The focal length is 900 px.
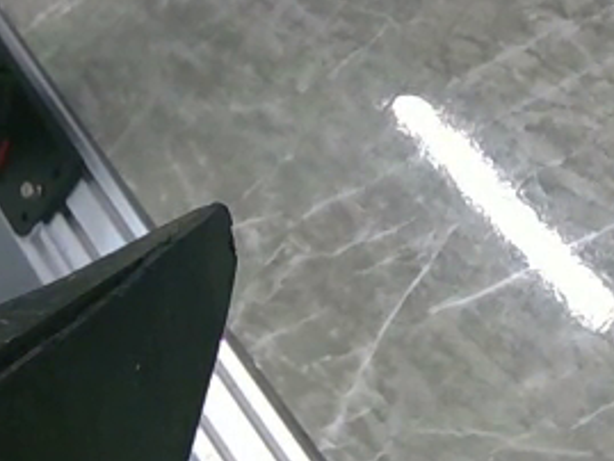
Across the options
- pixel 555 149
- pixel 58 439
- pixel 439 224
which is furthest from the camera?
pixel 439 224

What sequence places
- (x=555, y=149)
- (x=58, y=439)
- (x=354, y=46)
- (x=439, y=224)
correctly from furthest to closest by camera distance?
(x=354, y=46)
(x=439, y=224)
(x=555, y=149)
(x=58, y=439)

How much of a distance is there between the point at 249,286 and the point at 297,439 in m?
0.091

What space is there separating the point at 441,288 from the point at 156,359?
1.176 feet

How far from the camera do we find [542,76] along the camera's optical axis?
0.440 metres

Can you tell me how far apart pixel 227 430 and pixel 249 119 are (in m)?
0.181

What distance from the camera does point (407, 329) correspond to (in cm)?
48.4

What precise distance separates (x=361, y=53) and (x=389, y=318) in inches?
5.83

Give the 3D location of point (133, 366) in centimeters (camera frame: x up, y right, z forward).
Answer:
(-1.6, -2.0, 11.8)

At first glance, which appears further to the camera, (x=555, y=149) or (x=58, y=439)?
(x=555, y=149)

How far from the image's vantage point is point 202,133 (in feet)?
1.894

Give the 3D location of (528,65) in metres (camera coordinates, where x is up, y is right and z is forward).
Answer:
(0.084, 0.112, 0.444)

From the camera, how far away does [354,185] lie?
0.507m

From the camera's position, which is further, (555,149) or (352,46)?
(352,46)

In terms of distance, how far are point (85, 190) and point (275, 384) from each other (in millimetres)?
197

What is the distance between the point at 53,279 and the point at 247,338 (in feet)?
0.549

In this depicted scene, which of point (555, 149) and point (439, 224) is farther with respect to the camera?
point (439, 224)

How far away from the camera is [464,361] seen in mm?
463

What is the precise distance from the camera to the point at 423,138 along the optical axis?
48.1 centimetres

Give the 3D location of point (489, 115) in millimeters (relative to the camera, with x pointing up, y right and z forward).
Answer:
(59, 94, 457)

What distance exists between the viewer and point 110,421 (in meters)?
0.113

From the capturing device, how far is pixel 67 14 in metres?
0.658

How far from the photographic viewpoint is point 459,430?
18.26 inches
